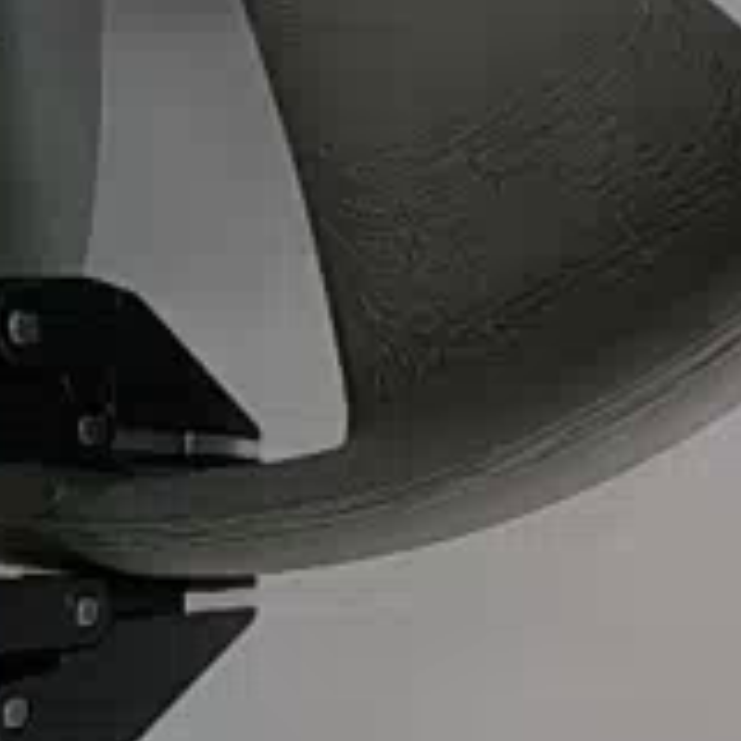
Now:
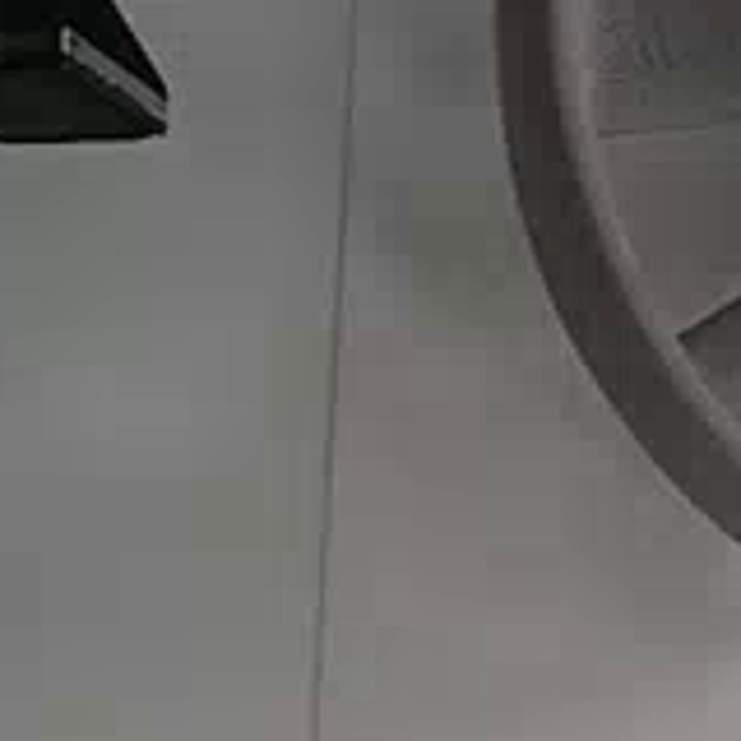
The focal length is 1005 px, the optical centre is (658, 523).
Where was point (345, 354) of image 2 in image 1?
out of view
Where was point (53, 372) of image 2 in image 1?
out of view
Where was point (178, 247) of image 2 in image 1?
out of view
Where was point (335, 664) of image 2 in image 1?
out of view
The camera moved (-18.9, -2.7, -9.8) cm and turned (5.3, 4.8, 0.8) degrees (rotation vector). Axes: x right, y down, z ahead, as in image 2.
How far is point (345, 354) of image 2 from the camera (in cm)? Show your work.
Same point in image 1: out of view, so can't triangulate
Depth ≈ 32.3 cm
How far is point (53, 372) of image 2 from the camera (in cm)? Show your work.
Same point in image 1: out of view, so can't triangulate
Depth ≈ 31.3 cm
